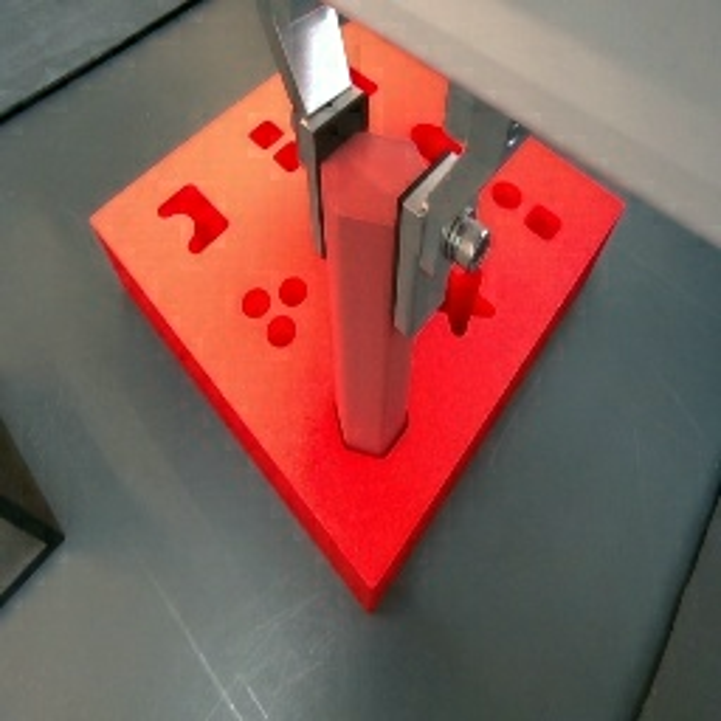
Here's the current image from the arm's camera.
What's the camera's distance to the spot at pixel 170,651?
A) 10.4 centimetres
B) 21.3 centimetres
B) 21.3 centimetres
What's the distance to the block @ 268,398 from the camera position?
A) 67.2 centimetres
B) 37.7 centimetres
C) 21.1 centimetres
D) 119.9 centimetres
C) 21.1 centimetres
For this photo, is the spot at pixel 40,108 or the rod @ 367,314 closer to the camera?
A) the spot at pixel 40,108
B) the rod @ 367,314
B) the rod @ 367,314
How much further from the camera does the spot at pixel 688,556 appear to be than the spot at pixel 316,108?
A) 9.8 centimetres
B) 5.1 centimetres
A) 9.8 centimetres
